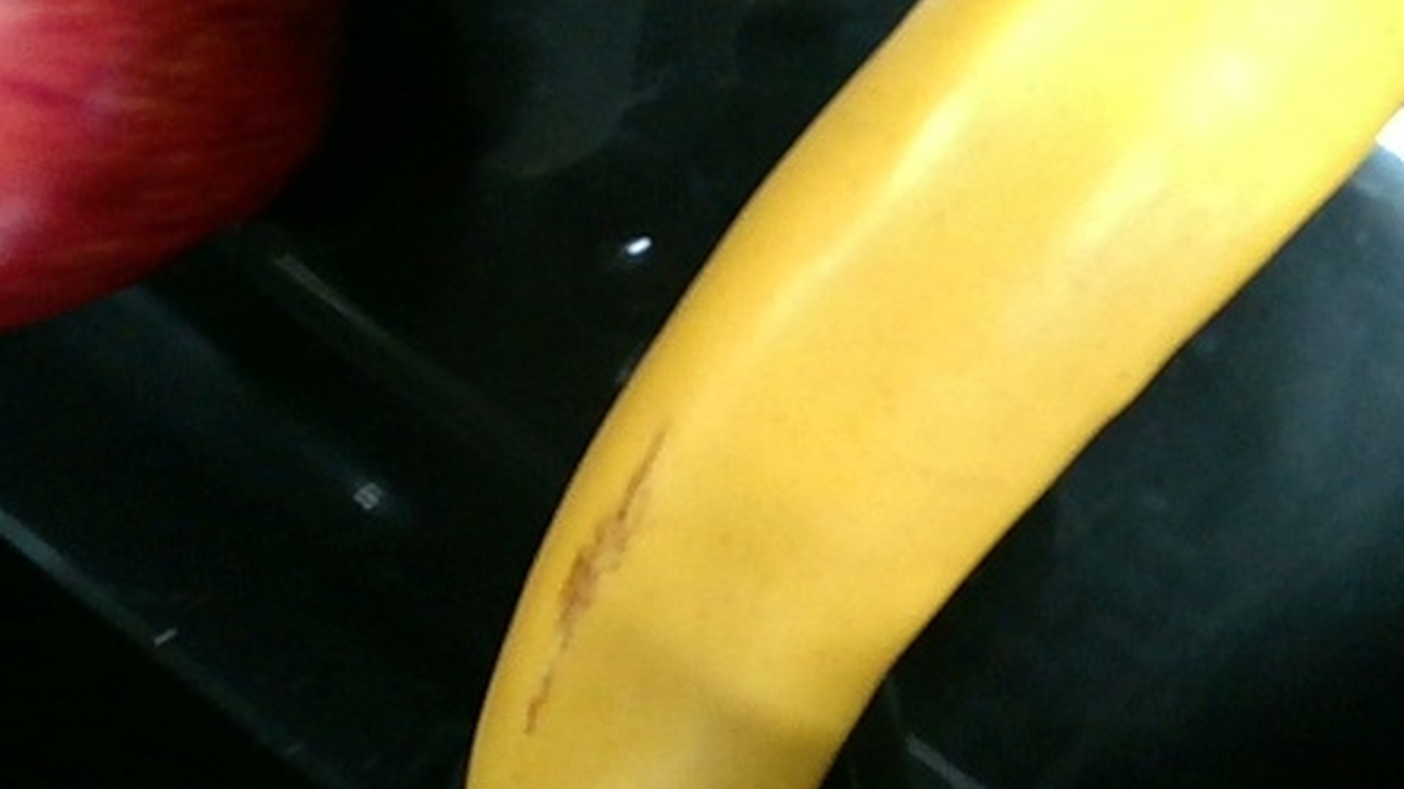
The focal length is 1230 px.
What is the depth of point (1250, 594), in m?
0.168
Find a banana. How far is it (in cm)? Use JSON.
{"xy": [1191, 20], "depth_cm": 9.8}
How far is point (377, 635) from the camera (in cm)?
20.0
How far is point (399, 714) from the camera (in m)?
0.203
